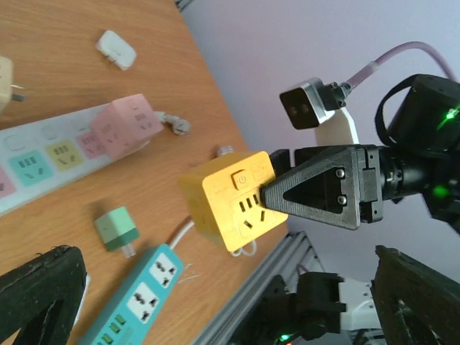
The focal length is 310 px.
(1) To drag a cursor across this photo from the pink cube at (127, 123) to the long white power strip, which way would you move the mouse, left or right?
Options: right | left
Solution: left
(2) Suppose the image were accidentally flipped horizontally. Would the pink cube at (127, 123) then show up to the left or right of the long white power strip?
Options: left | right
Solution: left
